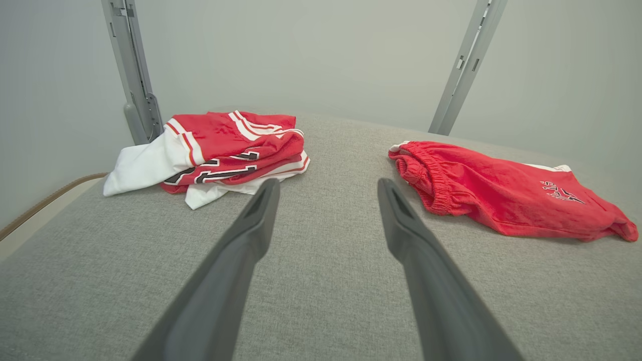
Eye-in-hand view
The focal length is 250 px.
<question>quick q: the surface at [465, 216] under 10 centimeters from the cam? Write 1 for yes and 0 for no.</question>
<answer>0</answer>
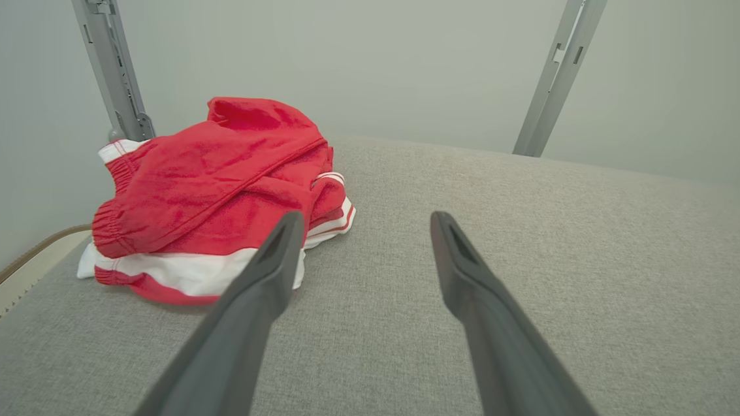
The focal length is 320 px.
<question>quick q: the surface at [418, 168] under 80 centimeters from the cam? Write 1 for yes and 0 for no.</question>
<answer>1</answer>
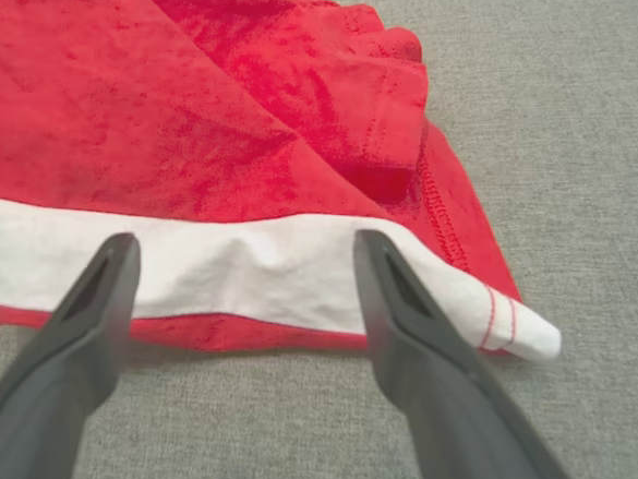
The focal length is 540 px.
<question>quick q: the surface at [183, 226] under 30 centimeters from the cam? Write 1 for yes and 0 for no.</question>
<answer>1</answer>
